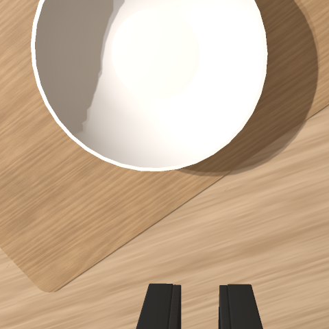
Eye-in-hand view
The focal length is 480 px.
The estimated distance from the point at [213, 255] to the bowl near [149, 75] is 7.2 inches.
The bowl near [149, 75] appears at a camera distance of 16.2 inches.
The straight-line distance between the point at [190, 203] and the point at [173, 54] is 5.4 inches.
Straight-line distance, the point at [178, 55] to the point at [55, 21]: 4.0 inches.
The depth of the point at [190, 203] is 17.7 inches.
